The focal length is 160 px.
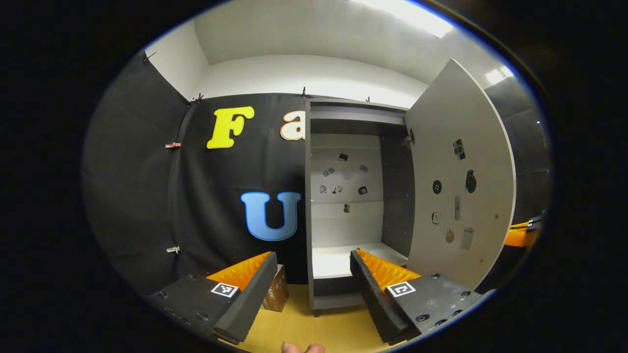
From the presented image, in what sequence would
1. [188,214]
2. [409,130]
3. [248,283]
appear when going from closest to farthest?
[248,283] < [409,130] < [188,214]

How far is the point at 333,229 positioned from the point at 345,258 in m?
0.176

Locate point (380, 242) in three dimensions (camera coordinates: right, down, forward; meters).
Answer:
(0.335, 0.360, 0.665)

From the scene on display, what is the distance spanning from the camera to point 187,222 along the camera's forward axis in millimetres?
644

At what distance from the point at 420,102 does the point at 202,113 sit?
3.759 ft

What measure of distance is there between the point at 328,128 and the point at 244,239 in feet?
2.457

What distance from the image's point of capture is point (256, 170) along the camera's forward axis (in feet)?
2.546

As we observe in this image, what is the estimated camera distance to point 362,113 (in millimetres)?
478

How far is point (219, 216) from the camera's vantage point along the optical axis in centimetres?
70.6

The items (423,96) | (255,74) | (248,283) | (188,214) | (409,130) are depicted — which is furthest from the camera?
(255,74)

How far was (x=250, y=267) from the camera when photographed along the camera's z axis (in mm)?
107

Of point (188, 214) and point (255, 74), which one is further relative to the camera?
point (255, 74)

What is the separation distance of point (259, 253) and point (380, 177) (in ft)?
2.561

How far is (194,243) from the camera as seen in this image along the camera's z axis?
0.634 m

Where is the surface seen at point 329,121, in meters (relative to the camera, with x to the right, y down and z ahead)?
(0.055, -0.222, 0.502)

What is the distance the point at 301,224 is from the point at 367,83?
1.270 meters

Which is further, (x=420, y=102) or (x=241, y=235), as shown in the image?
(x=241, y=235)

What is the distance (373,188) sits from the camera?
2.342 feet

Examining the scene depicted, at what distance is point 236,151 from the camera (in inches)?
30.21

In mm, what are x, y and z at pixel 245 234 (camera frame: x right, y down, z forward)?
(-358, 337, 723)

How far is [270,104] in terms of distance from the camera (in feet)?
2.761

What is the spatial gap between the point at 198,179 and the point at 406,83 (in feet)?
6.272

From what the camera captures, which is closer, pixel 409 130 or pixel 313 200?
pixel 409 130
